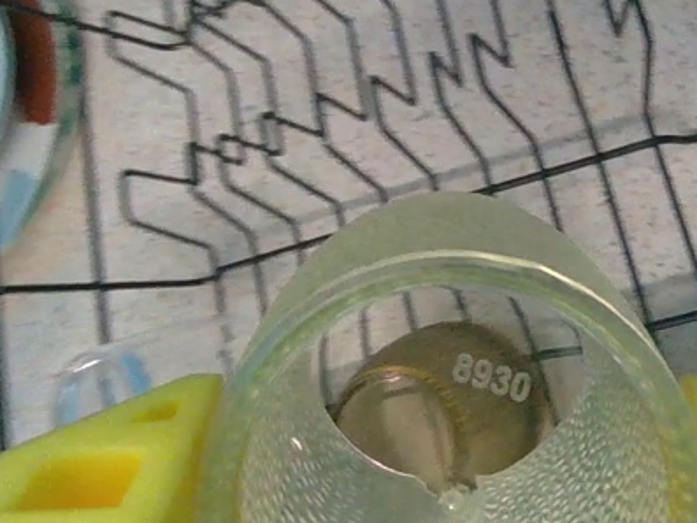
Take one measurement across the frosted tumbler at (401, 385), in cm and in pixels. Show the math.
True size ≈ 5.1 cm
Endpoints: (229, 385), (676, 385)
Size in the image = 676 - 229 = 447 px
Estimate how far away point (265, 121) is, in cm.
39.0
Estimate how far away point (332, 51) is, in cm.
38.4
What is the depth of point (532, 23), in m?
0.35
